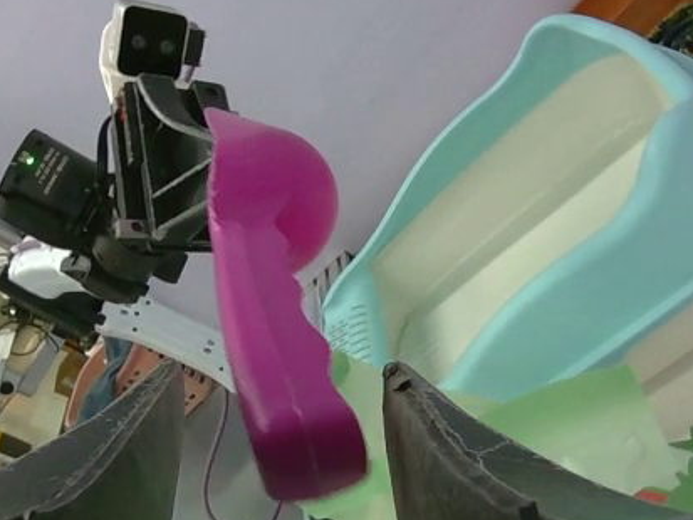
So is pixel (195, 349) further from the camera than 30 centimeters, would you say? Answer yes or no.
Yes.
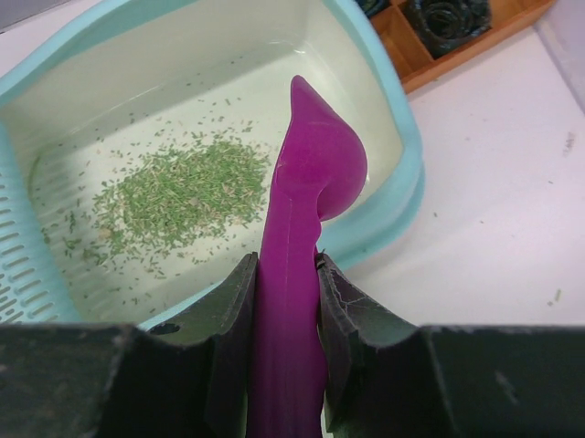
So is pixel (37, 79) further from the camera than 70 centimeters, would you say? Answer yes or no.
No.
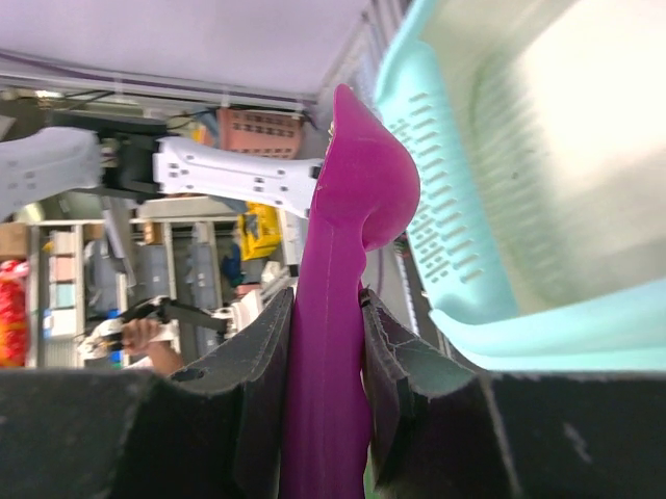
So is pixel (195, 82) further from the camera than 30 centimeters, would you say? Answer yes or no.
Yes.
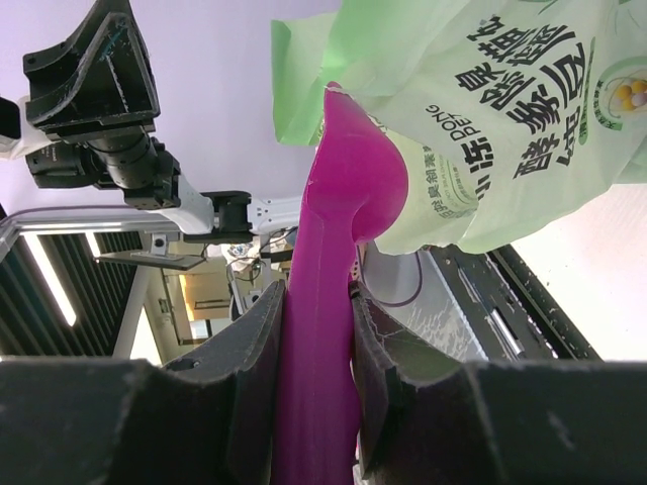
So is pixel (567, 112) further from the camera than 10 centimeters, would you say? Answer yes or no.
Yes.
